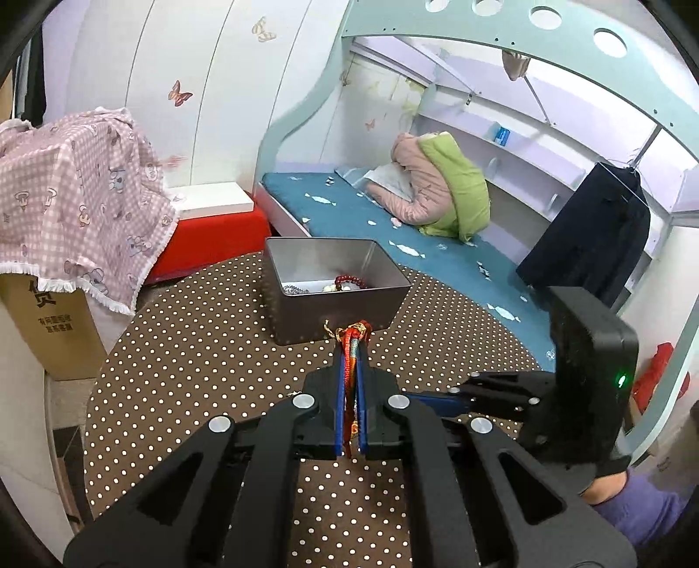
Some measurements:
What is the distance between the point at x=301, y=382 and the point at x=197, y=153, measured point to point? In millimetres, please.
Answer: 1356 mm
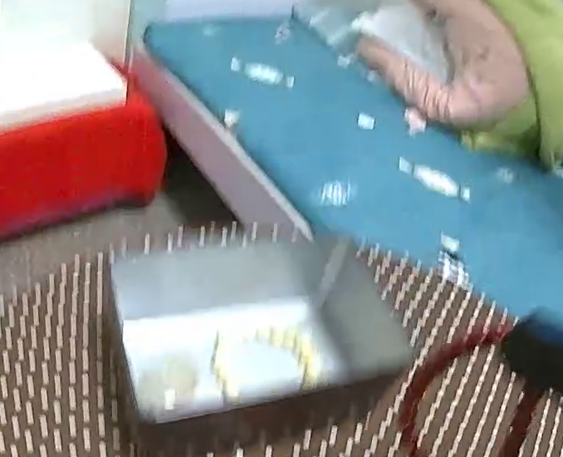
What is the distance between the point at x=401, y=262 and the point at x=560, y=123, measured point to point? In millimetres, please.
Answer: 1070 mm
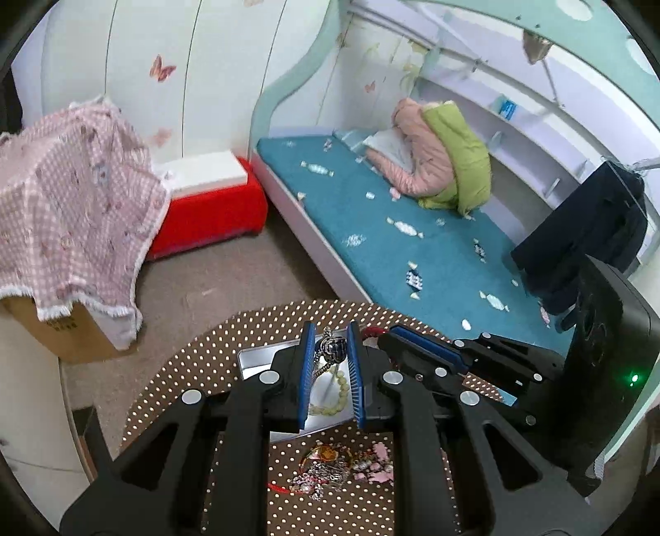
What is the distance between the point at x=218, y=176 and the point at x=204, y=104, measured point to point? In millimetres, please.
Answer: 396 mm
